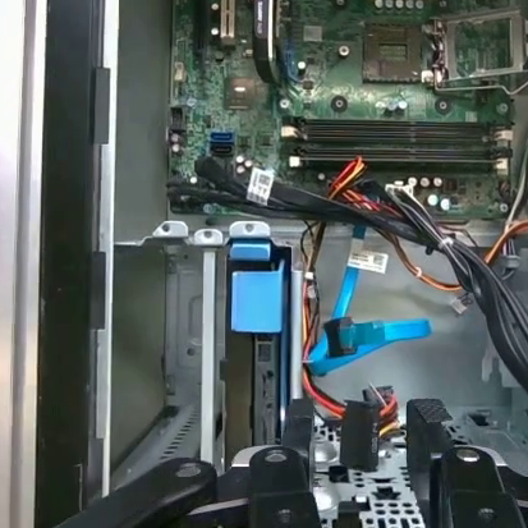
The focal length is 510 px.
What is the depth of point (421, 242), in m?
0.311
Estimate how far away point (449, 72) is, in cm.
36.1
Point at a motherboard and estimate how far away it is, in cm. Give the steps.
Location: (338, 38)
Opposite edges: (173, 56), (522, 67)
Size in the image = √((522 - 173)² + (67 - 56)²) = 349 px
Actual size ≈ 24.5 cm
Depth = focal length · actual size / size in the image = 510 · 24.5 / 349 = 35.8 cm
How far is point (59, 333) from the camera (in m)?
0.201
